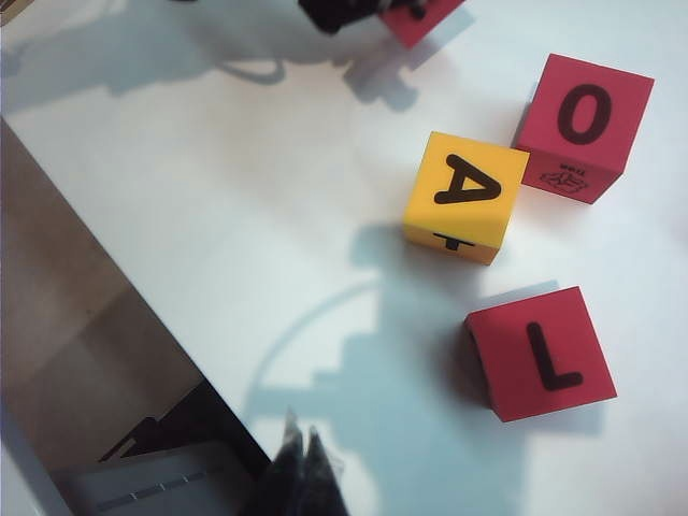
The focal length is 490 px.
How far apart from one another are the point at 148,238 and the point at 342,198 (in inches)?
5.18

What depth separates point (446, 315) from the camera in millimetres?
281

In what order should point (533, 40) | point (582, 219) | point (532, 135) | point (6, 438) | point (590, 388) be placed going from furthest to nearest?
point (6, 438) → point (533, 40) → point (582, 219) → point (532, 135) → point (590, 388)

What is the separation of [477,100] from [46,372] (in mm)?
1265

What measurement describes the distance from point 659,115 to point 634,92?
0.198 feet

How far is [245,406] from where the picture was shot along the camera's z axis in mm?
292

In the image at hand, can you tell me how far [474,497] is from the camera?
0.856ft

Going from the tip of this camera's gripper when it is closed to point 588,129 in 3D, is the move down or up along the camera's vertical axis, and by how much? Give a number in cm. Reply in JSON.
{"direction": "up", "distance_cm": 9.8}

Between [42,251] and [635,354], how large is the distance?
1366 mm

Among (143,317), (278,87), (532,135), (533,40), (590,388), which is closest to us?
(590,388)

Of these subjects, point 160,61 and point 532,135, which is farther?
point 160,61

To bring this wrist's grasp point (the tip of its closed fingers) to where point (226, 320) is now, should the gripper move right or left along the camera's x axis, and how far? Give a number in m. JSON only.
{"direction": "left", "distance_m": 0.068}

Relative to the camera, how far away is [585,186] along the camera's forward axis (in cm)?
25.8

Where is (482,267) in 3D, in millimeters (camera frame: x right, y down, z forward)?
(76, 6, 282)

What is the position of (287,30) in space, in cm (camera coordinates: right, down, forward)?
(-4.3, -15.3, 33.4)

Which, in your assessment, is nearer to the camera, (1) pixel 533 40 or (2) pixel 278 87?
(1) pixel 533 40

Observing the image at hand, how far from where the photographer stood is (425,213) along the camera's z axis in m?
0.242

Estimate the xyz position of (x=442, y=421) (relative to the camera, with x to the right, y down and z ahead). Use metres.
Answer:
(0.051, 0.091, 0.271)

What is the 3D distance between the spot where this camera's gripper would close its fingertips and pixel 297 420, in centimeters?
19.9

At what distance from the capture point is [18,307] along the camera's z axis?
1.237 metres

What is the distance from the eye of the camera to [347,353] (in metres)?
0.287

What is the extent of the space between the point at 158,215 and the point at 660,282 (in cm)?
30.3

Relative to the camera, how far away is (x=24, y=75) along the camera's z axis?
14.49 inches

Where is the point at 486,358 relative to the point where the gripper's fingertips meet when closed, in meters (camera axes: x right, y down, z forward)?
(0.072, 0.010, 0.130)

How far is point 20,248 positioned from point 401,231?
1311mm

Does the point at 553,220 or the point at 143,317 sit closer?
the point at 553,220

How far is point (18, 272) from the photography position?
1256mm
